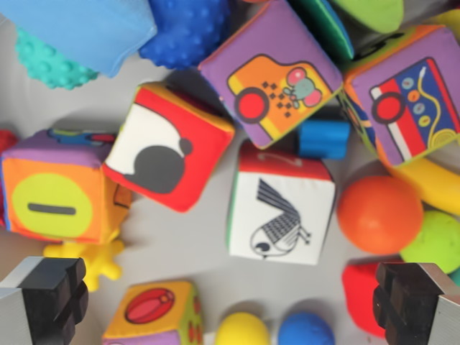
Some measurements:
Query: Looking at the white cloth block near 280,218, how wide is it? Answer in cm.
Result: 8.0 cm.
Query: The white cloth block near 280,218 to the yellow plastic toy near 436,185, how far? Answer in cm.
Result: 14.7 cm.
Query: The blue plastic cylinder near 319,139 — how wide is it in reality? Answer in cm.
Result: 4.3 cm.
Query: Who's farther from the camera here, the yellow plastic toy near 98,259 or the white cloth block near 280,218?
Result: The yellow plastic toy.
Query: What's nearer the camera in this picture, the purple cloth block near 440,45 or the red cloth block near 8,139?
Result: The purple cloth block.
